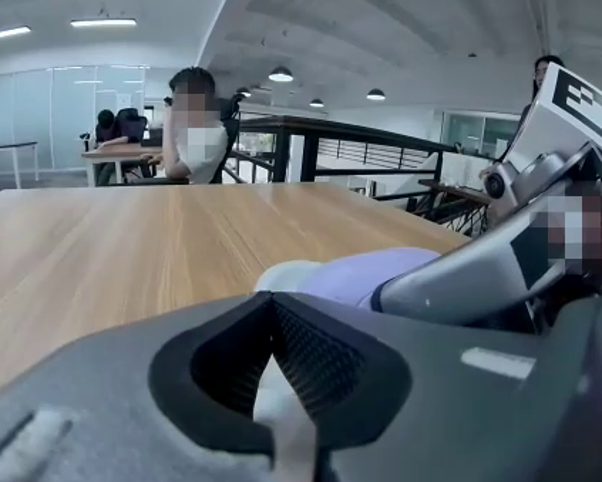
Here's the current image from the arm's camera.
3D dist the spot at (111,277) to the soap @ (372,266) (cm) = 29.1
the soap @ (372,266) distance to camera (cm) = 11.2
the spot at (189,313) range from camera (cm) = 8.0
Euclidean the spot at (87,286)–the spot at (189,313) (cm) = 23.5
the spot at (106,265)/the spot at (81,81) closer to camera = spot at (106,265)
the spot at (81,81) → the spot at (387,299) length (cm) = 585.7
